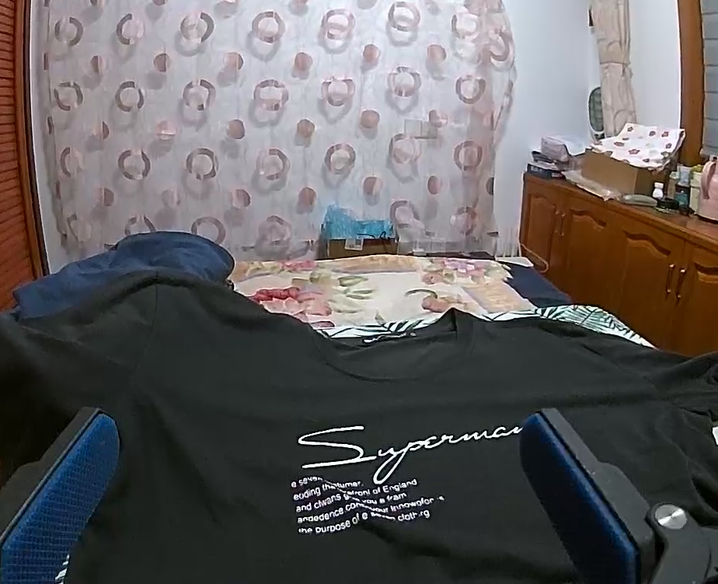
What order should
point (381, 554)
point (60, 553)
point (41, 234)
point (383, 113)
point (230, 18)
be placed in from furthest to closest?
point (383, 113), point (230, 18), point (41, 234), point (381, 554), point (60, 553)

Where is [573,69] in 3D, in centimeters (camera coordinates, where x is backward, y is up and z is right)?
(-217.0, 115.8, 116.0)

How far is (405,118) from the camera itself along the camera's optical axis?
83.13 inches

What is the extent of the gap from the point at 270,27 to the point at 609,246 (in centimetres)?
170.2

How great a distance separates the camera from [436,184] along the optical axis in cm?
223.0

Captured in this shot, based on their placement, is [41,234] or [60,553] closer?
[60,553]

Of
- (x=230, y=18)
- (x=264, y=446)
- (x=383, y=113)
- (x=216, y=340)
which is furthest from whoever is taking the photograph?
(x=383, y=113)

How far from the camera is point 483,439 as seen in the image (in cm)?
34.9

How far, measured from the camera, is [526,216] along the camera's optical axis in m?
2.36

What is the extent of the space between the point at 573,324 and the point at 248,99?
6.003 feet

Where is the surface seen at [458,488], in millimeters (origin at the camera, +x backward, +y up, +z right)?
(-300, -132, 69)

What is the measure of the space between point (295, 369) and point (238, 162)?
1.79m

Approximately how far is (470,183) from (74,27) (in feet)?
6.63

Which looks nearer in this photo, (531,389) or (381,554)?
(381,554)

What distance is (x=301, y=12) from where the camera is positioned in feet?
6.11

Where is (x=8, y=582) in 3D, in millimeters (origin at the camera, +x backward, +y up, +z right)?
(-53, -49, -56)

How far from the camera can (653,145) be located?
1.71 m

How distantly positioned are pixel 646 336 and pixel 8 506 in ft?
6.14

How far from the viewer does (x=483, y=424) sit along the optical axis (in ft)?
1.20

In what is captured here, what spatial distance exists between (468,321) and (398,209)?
1.75 m

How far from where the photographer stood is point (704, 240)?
122.7 cm

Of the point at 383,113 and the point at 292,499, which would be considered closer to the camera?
the point at 292,499

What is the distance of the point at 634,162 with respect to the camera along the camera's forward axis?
1.67 metres
